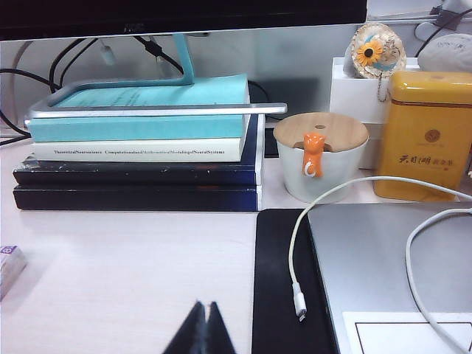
check: width of the white cup < 8.2 in? (Y/N)
Answer:
Y
What's the depth to the yellow tin?
Answer:
It's roughly 13.6 in from the lens.
distance camera the laptop
Answer:
That's 10.5 in.
Determine whether the white cup or the black mat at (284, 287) is closer to the camera.
Answer:
That's the black mat.
